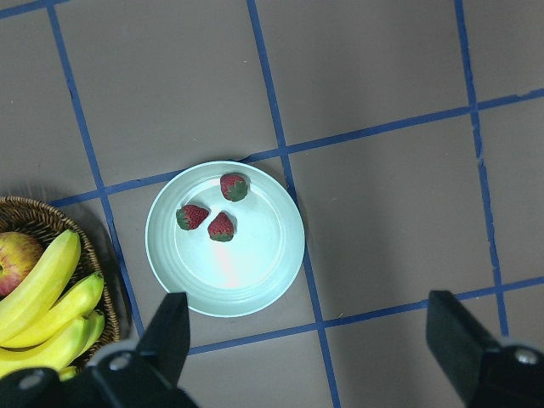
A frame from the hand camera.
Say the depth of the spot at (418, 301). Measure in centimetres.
52.1 centimeters

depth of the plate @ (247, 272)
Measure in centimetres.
51.4 centimeters

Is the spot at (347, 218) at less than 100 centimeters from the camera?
Yes

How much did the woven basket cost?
Can't tell from the photo.

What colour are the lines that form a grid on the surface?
Dark blue

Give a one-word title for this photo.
Fruit

